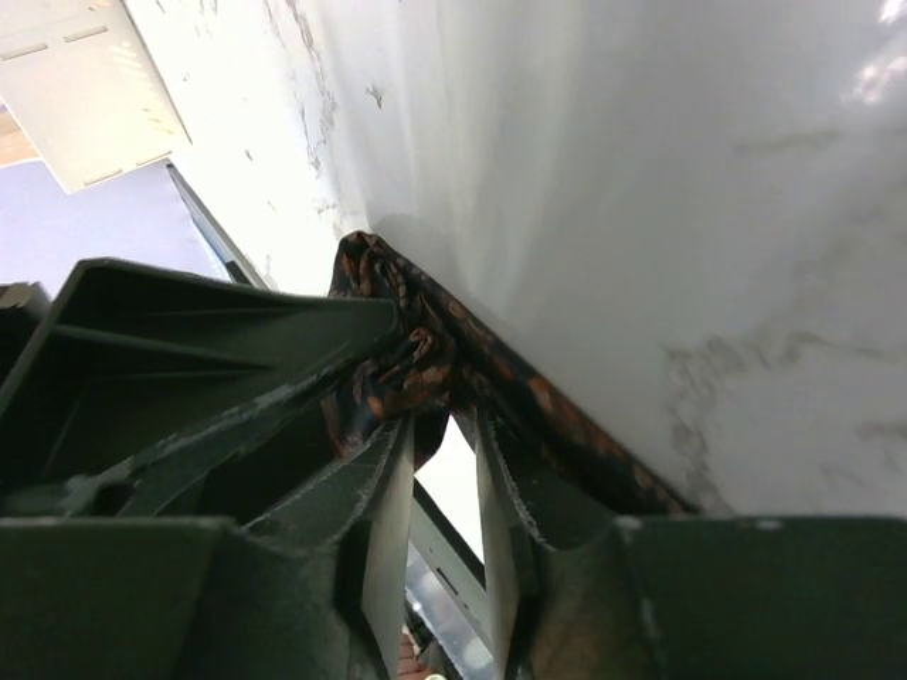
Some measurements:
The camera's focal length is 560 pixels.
Operator: Along the approach direction, how far is the fabric at pixel (451, 367) past the fingertips in centimetres?
Robot: 0.7
Operator: How far should you strafe to line up with the fabric at pixel (451, 367) in centimetres? Positive means left.
Robot: -0.2
